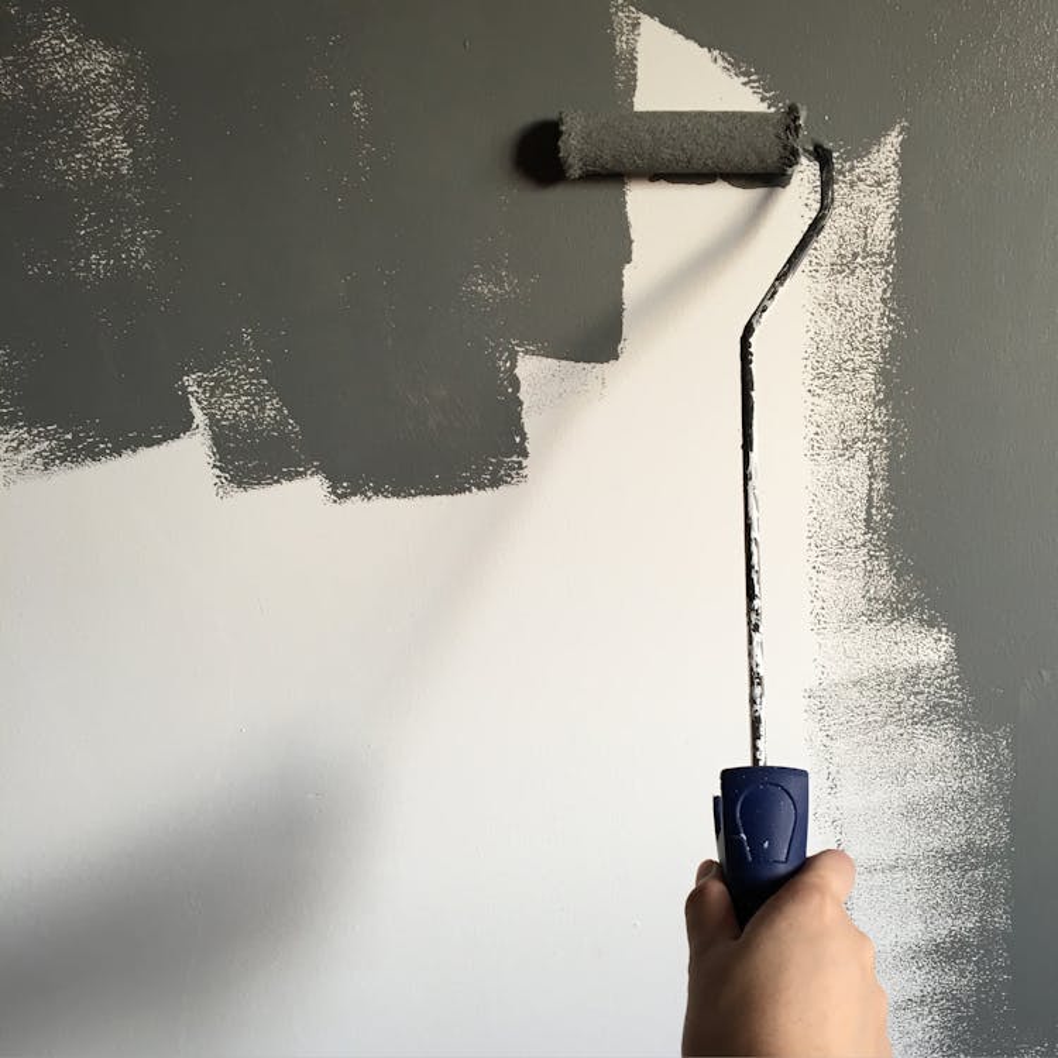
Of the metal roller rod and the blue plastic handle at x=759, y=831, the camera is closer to the blue plastic handle.
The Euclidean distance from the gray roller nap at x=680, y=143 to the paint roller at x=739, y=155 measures 2.7 centimetres.
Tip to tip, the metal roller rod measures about 27.3 centimetres.
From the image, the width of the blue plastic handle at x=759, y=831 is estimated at 3.5 centimetres.
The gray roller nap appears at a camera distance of 64.5 centimetres.
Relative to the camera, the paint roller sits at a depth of 65.0 centimetres.
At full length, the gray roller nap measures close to 10.4 centimetres.
